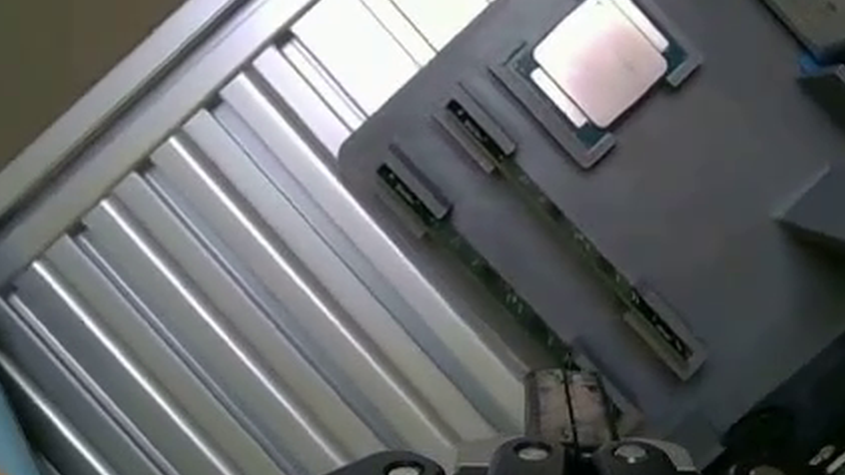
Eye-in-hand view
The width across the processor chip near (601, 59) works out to 4.8 cm.
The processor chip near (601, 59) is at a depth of 30.6 cm.
